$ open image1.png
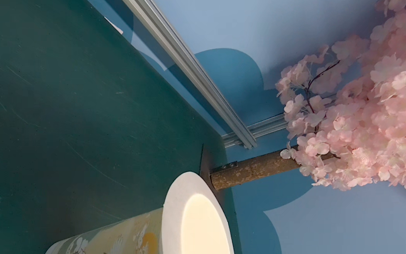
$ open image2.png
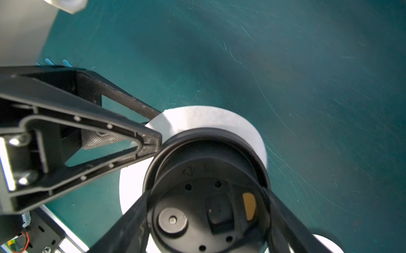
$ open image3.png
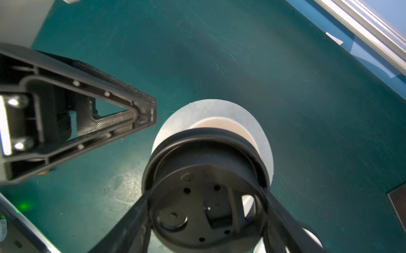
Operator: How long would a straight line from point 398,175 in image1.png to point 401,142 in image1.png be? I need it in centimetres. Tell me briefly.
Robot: About 14.3cm apart.
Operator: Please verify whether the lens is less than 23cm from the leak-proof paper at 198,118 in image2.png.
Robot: yes
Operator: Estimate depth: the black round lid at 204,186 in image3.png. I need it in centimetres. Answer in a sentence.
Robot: Its depth is about 8.1cm.
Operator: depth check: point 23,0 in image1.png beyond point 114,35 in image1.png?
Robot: no
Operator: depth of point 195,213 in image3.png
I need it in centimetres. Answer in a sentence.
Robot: The camera is 8.5cm from point 195,213 in image3.png.
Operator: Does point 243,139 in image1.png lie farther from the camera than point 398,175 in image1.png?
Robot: yes
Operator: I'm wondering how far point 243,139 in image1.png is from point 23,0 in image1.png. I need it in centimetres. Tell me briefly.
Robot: Close to 67.3cm.
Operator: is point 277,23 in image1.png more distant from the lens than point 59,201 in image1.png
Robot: yes
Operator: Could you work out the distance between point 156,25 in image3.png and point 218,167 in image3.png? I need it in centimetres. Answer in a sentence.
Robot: It comes to 38.1cm.
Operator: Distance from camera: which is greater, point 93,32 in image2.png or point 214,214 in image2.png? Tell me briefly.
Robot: Farther: point 93,32 in image2.png
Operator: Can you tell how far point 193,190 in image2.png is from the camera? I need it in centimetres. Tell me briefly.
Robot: 8.5cm.
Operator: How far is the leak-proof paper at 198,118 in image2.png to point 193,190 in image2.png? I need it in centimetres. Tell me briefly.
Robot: ~4.7cm
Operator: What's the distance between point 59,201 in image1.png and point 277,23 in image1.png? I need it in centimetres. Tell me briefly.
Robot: Around 51.3cm, point to point.
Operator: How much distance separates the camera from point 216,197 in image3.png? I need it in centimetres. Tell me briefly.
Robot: About 8.4cm from the camera.
